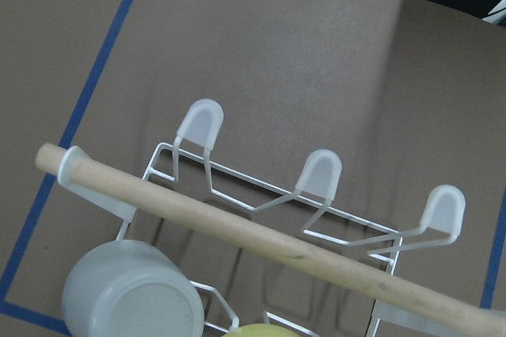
Query: Suppose someone pokes the wooden dowel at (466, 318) so it slides left in the picture; does it go away from the centre or toward the centre of the frame?
Result: Toward the centre
Query: If the camera turned away from the wooden dowel by mistake, from which edge of the view would the wooden dowel leave, left or right?
Result: Right
